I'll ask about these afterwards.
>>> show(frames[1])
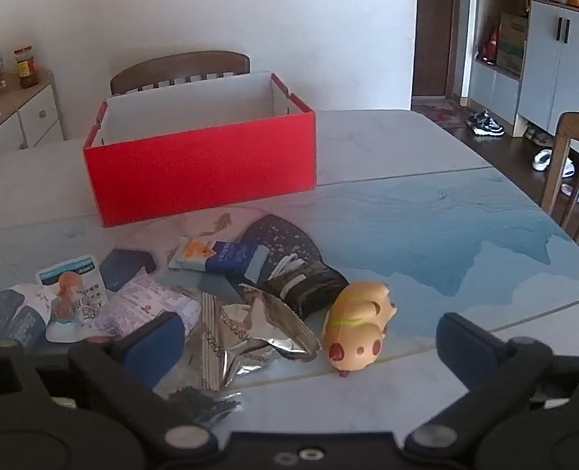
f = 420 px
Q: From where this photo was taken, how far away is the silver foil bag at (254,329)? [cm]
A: Approximately 30.0 centimeters.
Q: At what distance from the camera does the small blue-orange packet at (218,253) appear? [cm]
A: I'd estimate 42.4 centimeters.
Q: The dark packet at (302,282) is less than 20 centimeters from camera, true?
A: No.
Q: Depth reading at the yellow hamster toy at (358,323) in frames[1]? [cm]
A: About 30.3 centimeters from the camera.
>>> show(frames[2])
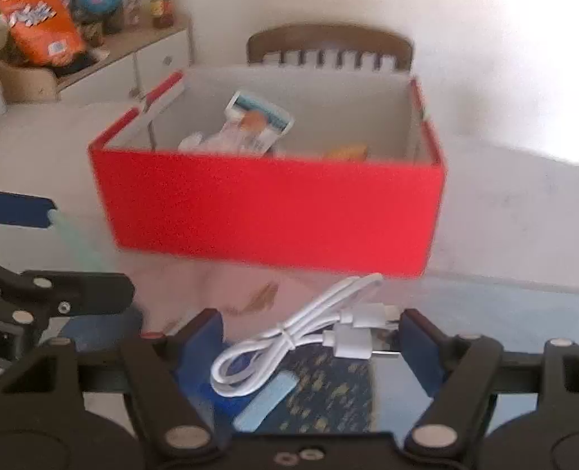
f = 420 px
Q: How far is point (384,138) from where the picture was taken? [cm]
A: Point (384,138) sits about 47.9 centimeters away.
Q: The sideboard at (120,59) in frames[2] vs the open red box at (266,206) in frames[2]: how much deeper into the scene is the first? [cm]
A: It's 59.7 centimeters farther away.
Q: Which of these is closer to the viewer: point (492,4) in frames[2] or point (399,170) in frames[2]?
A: Going with point (399,170) in frames[2].
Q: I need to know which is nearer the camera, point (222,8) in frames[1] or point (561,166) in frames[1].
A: Point (561,166) in frames[1] is closer.
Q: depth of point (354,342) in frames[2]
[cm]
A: 14.0 centimeters from the camera.
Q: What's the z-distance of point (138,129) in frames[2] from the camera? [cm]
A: Roughly 38.5 centimeters from the viewpoint.
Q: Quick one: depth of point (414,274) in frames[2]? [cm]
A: 34.0 centimeters, roughly.
